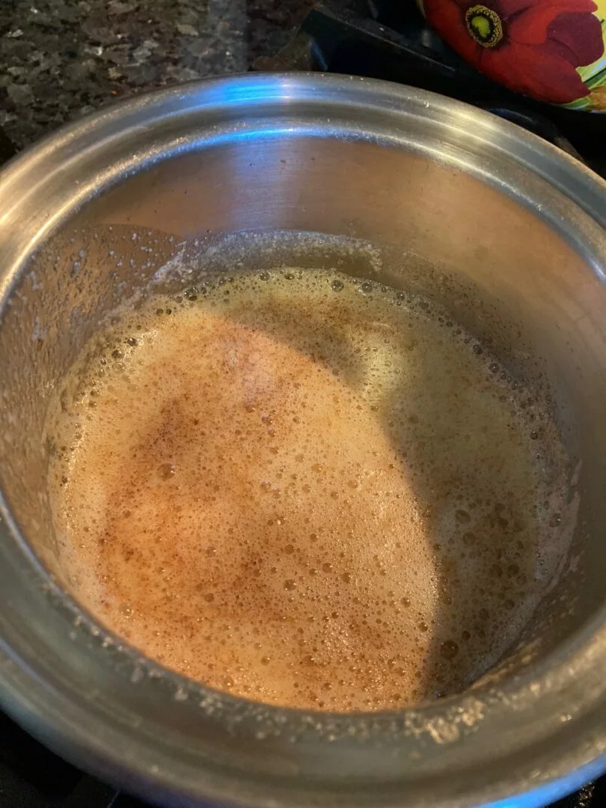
the foamy brown butter at 307,492 observed depth:
32.9 cm
the spot at 527,176 vs the spot at 378,271 farther:
the spot at 378,271
camera depth of the spot at 588,380:
31.3 cm
the spot at 220,146 depth value:
31.5 cm
